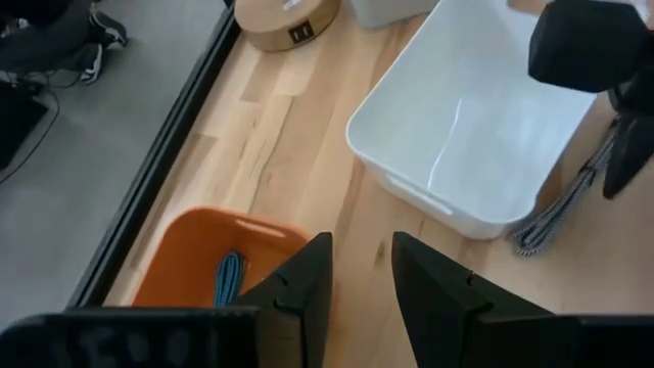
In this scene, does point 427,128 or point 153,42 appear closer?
point 427,128

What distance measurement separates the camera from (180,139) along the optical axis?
40.9 centimetres

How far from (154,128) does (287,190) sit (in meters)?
1.737

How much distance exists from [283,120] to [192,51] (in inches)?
74.14

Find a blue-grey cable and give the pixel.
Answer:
(227, 276)

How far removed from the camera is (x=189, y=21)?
207.2 centimetres

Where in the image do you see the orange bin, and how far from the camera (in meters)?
[194, 255], 0.288 meters

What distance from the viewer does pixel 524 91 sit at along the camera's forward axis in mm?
299

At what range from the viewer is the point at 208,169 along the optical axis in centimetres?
38.5

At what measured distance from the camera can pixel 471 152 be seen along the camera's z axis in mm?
293

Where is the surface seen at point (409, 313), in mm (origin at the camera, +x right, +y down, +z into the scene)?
(21, 33, 87)

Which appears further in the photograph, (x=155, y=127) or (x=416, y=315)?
(x=155, y=127)

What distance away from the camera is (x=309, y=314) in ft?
0.217

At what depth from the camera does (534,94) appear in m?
0.296

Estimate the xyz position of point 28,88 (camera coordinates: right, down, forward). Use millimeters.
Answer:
(-2034, -664, 2207)

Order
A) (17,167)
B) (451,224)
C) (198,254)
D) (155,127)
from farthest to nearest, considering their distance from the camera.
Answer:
(17,167)
(155,127)
(198,254)
(451,224)

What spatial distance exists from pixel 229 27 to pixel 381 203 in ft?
1.080

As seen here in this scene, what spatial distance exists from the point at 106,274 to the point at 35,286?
1763 millimetres

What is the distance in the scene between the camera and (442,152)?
300 mm
